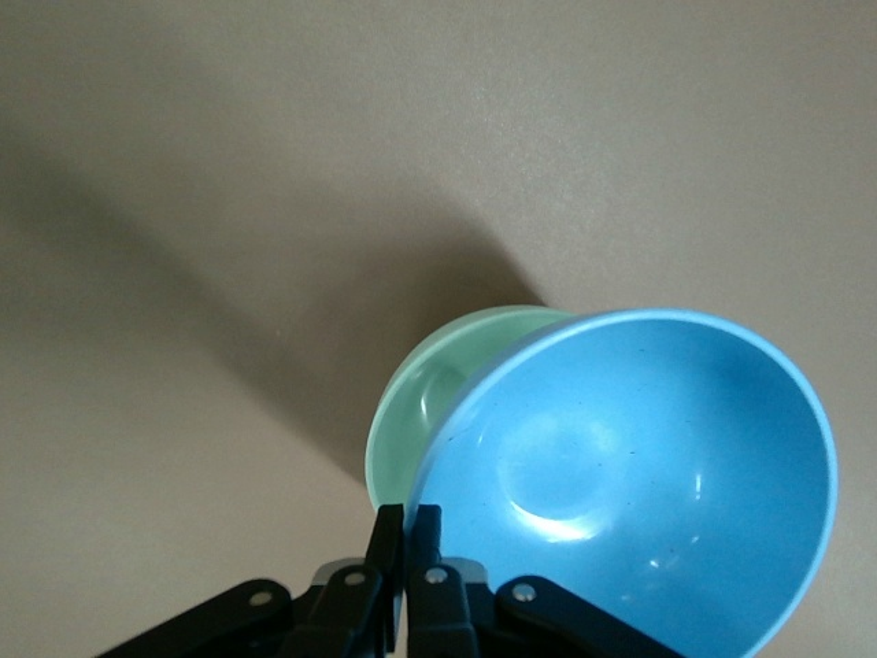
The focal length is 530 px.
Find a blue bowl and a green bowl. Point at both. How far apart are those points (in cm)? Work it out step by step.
Blue bowl: pixel (644, 480), depth ~ 19.0 cm
Green bowl: pixel (418, 405), depth ~ 26.2 cm
Gap in the image plane ~ 8.6 cm
Depth gap = 26.2 - 19.0 = 7.2 cm
Straight-line distance = sqrt(gap in the image plane**2 + depth gap**2) = sqrt(8.6**2 + 7.2**2) = 11.2 cm
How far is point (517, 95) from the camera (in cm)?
23.3
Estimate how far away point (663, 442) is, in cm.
18.5
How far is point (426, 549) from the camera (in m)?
0.13
